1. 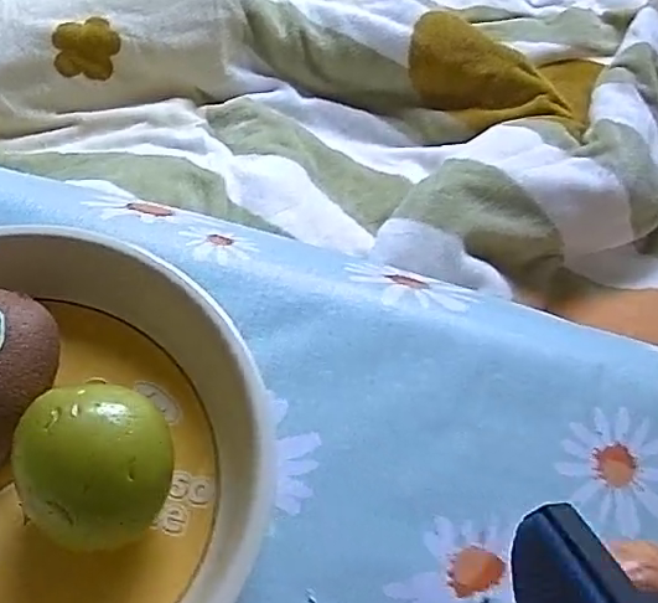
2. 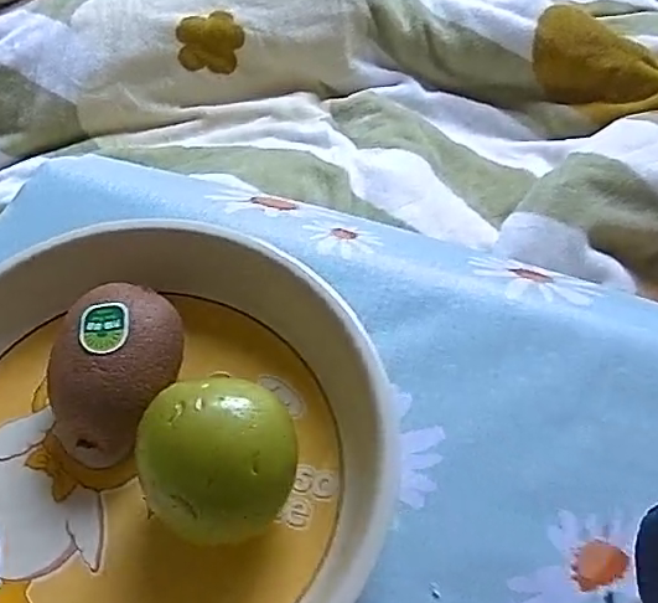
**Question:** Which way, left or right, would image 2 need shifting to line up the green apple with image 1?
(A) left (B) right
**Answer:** A

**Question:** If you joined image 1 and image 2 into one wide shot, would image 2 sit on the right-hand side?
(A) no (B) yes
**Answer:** A

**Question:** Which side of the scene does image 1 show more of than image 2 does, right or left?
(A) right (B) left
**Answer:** A

